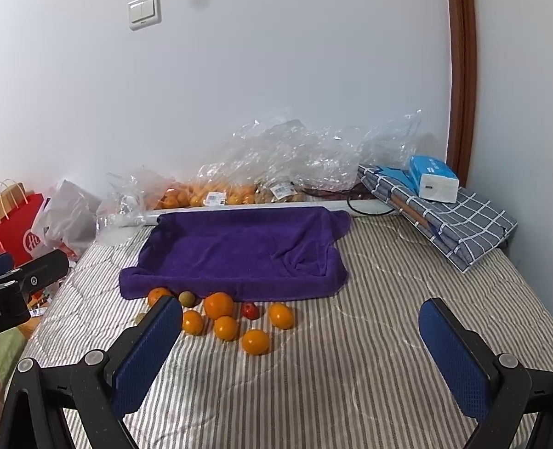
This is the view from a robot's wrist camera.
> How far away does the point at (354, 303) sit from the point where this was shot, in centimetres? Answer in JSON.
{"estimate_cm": 38.7}
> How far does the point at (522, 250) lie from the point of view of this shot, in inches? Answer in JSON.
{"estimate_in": 17.0}
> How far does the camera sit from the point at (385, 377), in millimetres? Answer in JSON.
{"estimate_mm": 280}
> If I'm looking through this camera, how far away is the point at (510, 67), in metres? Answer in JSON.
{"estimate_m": 0.374}
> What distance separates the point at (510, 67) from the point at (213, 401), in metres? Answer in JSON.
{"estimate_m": 0.787}
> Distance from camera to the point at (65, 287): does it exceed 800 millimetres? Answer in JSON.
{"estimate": false}
